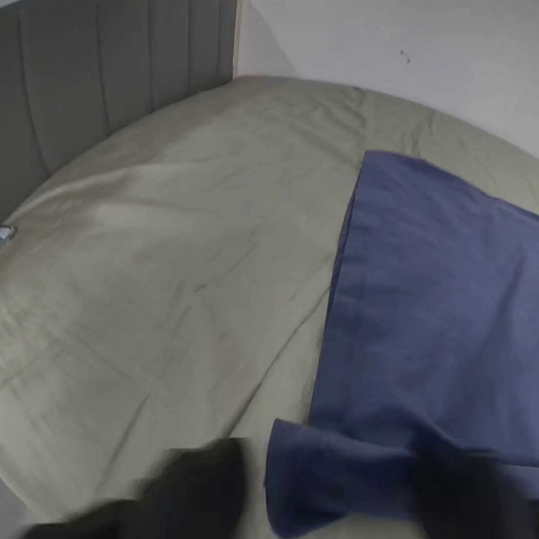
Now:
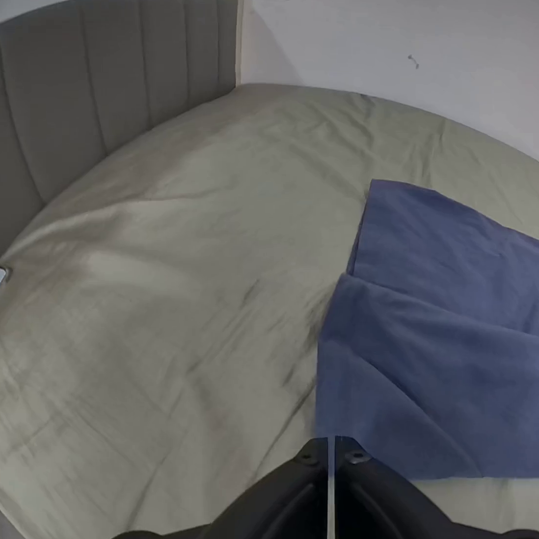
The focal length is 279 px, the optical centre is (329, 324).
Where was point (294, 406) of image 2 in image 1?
[301, 318]
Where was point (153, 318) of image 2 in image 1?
[161, 252]
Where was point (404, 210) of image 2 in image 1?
[396, 175]
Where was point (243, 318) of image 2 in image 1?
[250, 250]
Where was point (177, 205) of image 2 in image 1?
[184, 168]
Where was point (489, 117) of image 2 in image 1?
[477, 108]
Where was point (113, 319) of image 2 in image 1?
[121, 255]
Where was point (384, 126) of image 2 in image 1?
[376, 113]
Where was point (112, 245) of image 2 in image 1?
[121, 199]
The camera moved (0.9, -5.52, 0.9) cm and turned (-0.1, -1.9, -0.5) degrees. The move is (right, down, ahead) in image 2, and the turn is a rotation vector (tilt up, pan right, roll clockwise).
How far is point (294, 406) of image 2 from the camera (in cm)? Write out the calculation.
Same point in image 1: (301, 318)
Lens distortion: small
With the camera's turn undone = (301, 318) rotated by (0.1, 1.9, 0.5) degrees = (310, 317)
Shift in y = 317 - 406 = -89 px
Pixels from centre = 317 - 324 = -7 px
Depth = (focal length × move down - pixels from centre × move ahead) / shift = (279 × (-5.52) - (-7) × 0.9) / (-89) = (-1540.08 - (-6.3)) / (-89) = -1533.78 / (-89) = 17.2 cm
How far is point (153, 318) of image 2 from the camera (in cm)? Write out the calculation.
Same point in image 1: (161, 252)
Lens distortion: too large to triangulate
Estimated depth ≈ 19.1 cm
